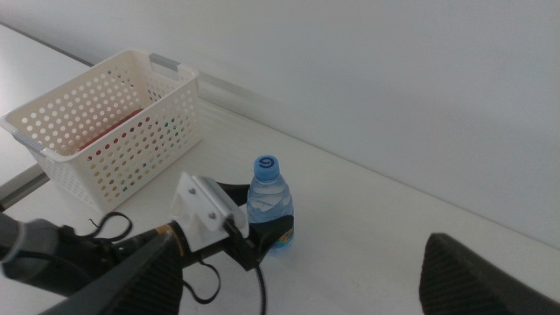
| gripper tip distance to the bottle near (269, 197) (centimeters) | 38.0 |
